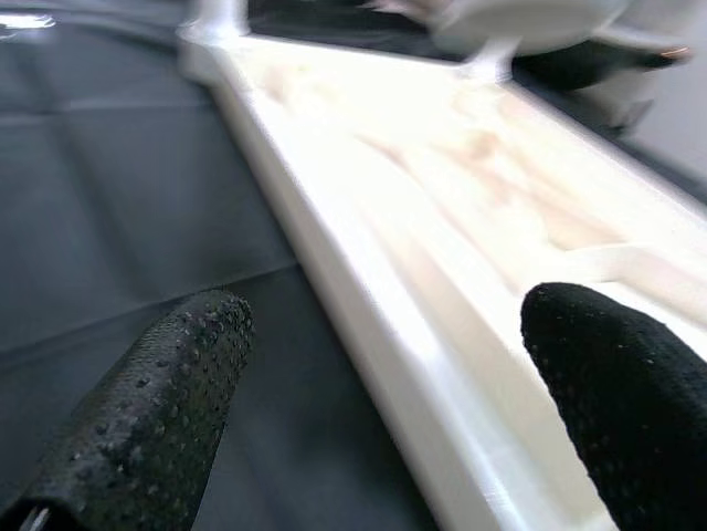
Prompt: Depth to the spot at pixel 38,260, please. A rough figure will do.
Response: 20 centimetres.

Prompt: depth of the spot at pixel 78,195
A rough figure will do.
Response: 24 centimetres.

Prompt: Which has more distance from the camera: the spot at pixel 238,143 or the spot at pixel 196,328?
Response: The spot at pixel 238,143.

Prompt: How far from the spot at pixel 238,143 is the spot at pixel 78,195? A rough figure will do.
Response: 11 centimetres.

